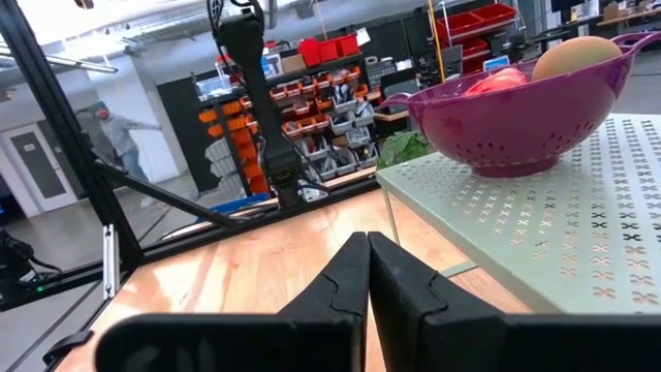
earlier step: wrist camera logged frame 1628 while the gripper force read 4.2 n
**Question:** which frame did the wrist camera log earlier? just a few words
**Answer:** frame 1628

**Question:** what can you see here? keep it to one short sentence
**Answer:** a purple colander with a red item and a tan round item in it, a pale green perforated rack, some leafy greens, a black robot arm, storage bins and a person in the background.

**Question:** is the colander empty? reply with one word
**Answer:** no

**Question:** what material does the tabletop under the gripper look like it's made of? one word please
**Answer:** wood

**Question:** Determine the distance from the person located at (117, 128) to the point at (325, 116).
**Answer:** Estimated: 3.69 m.

